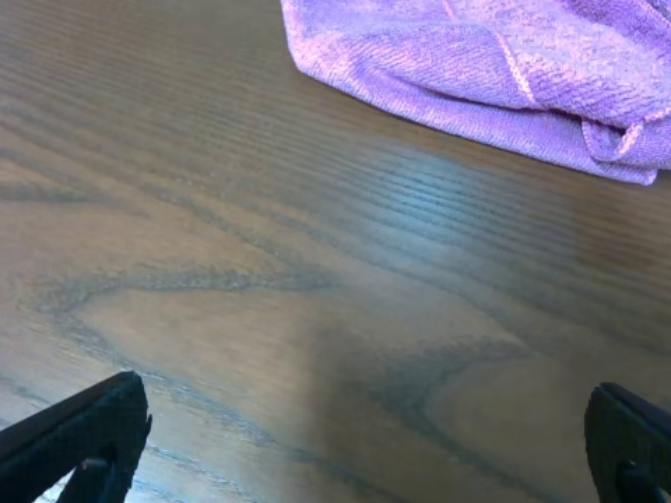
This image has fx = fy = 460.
**What lateral offset do the fingertips have to make up to be aligned with the purple cloth at (534, 70)?**
Right: 0.072 m.

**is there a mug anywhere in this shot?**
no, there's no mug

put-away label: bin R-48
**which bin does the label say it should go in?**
bin R-48

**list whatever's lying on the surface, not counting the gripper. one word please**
cloth

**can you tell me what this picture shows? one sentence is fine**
a crumpled purple cloth lies on a dark wood-grain surface, with two black gripper fingertips showing at the bottom corners.

